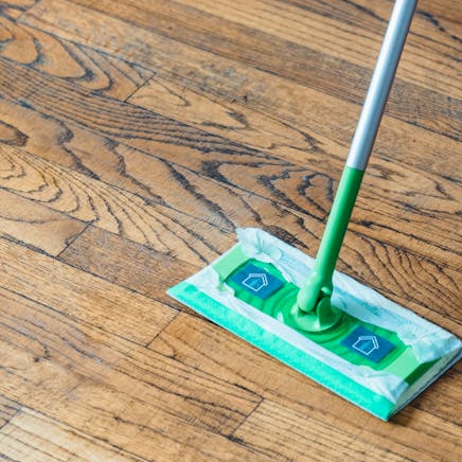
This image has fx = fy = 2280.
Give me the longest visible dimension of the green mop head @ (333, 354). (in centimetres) That's around 25.0 cm.
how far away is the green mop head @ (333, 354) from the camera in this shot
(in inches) It's about 85.1 in away.
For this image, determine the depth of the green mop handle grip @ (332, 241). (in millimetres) Roughly 2152 mm from the viewpoint.
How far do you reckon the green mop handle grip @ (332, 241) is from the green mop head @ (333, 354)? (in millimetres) Approximately 108 mm.
